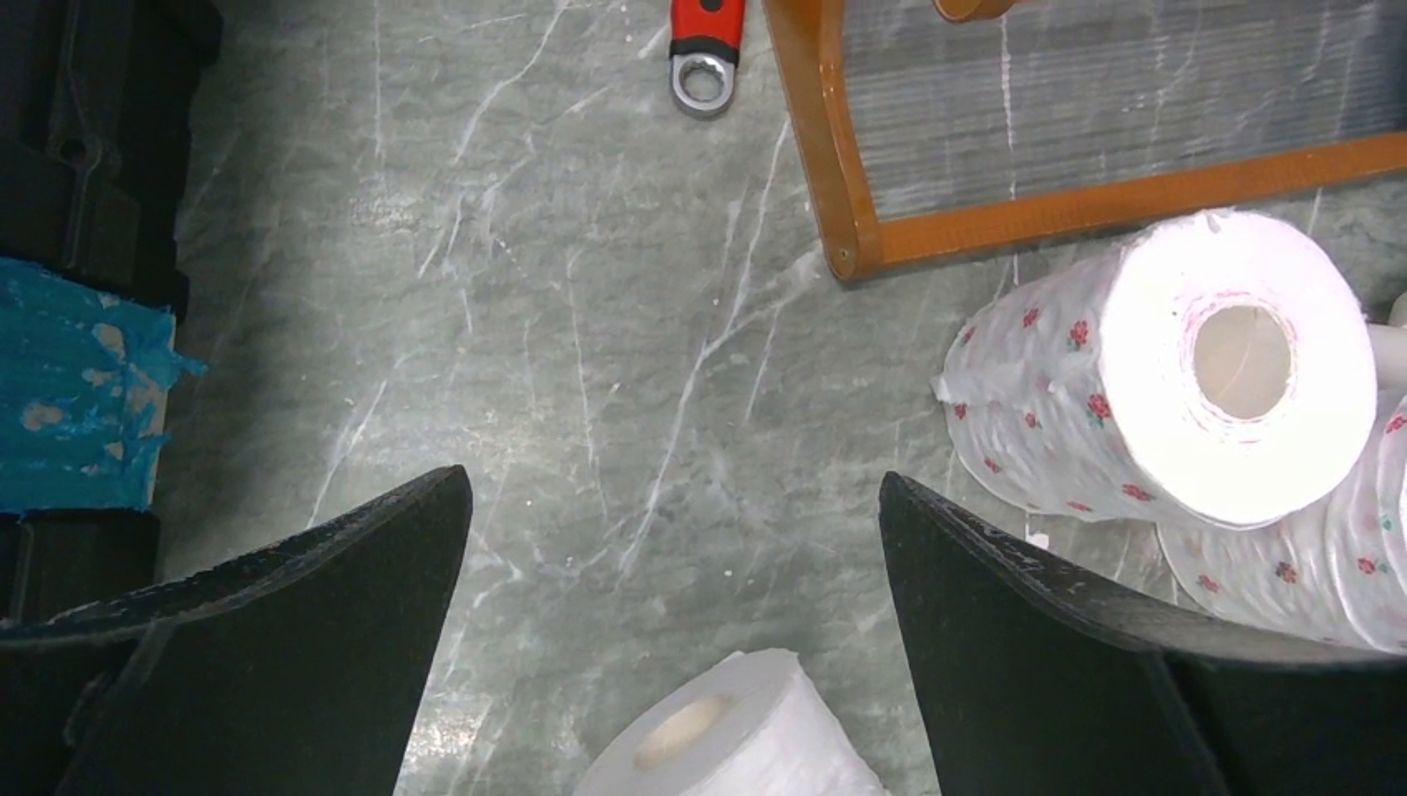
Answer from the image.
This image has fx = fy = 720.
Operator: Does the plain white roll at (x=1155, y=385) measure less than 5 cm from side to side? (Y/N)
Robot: N.
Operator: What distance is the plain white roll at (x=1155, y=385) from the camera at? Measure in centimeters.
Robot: 24.1 cm.
